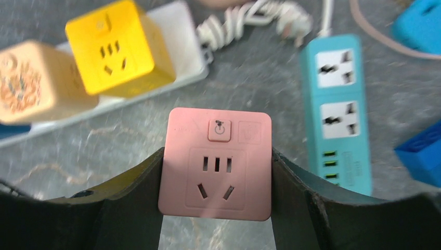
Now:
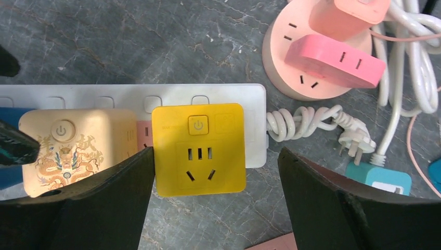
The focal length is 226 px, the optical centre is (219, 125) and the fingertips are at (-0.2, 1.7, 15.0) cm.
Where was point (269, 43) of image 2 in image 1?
out of view
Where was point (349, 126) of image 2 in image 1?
[279, 12]
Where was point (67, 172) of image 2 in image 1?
[19, 95]
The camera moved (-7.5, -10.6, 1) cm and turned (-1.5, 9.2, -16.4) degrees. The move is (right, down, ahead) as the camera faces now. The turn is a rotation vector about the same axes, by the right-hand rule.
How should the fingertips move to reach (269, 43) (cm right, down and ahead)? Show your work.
Same point in image 1: out of view, so can't triangulate
Depth by eye ≈ 21.0 cm
Right of the camera = (x − centre x) × depth / focal length = (269 − 219) × 21.0 / 226 = 4.6 cm
Down from the camera = (y − centre y) × depth / focal length = (43 − 125) × 21.0 / 226 = -7.6 cm
Offset = (right, down, depth) − fingertips = (4.6, -7.6, 21.0) − (-0.2, 1.7, 15.0) = (4.8, -9.3, 6.0) cm
Between the fingers? no
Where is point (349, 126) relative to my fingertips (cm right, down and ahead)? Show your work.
Same point in image 1: (279, 12)
Lens distortion: small
Without the rotation = (279, 12) rotated by (1.5, -9.2, 16.4) degrees = (272, 25)
Disparity in y = 25 − 126 = -101 px
Pixels from centre = 25 − 125 = -100 px
Depth = (focal length × move down − pixels from centre × move ahead) / disparity = (226 × (-10.6) − (-100) × 1) / (-101) = (-2395.6 − (-100)) / (-101) = -2295.6 / (-101) = 22.7 cm
Right of the camera = (x − centre x) × depth / focal length = (349 − 219) × 22.7 / 226 = 13.1 cm
Down from the camera = (y − centre y) × depth / focal length = (126 − 125) × 22.7 / 226 = 0.1 cm
Offset = (right, down, depth) − fingertips = (13.1, 0.1, 22.7) − (-0.2, 1.7, 15.0) = (13.3, -1.6, 7.7) cm
Between the fingers? no
